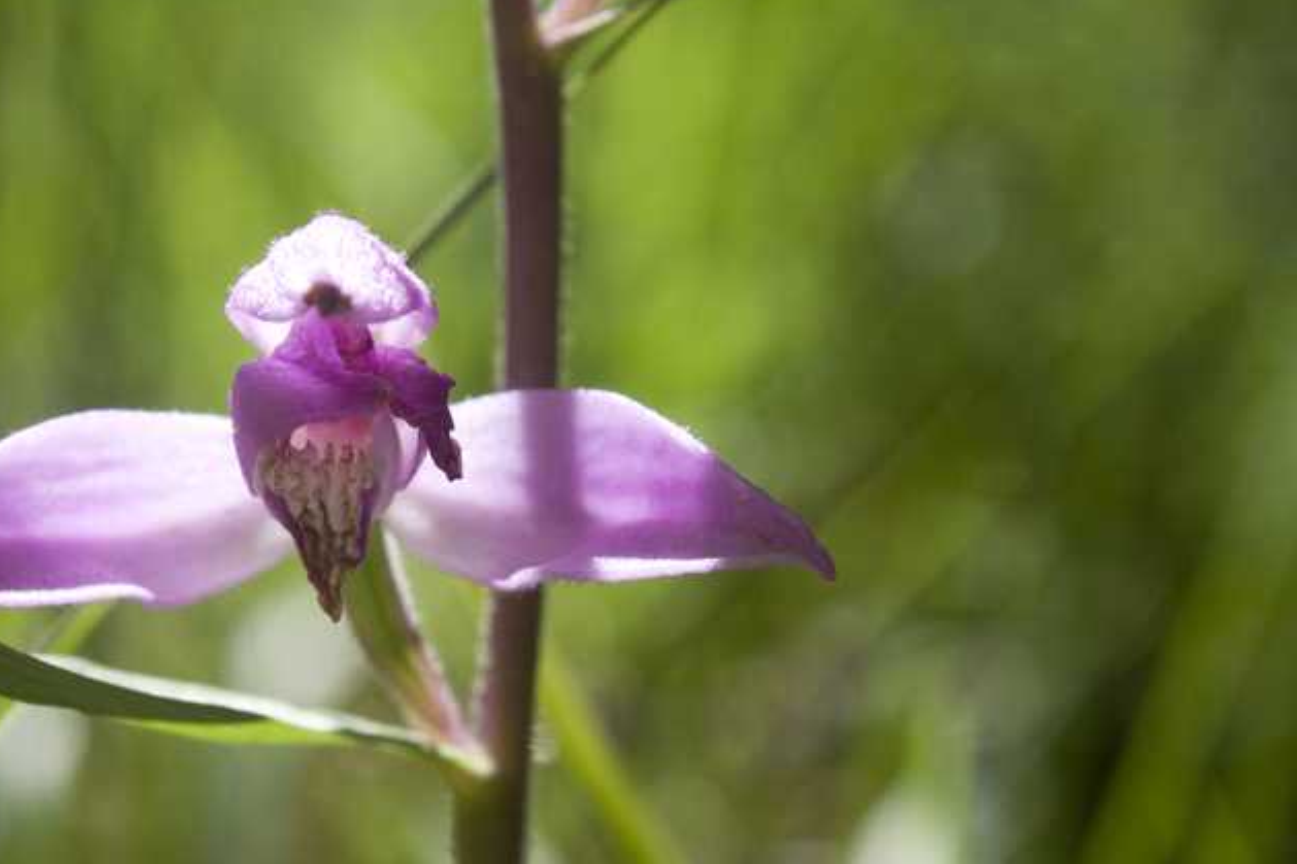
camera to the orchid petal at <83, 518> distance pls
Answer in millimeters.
Estimated at 92mm.
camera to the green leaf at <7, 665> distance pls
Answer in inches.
Around 3.5in.
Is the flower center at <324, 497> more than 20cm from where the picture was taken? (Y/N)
N
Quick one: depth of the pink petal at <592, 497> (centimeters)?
9.1cm.
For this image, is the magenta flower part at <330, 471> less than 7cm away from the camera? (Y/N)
N
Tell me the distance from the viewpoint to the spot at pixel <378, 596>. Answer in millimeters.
It's 103mm away.
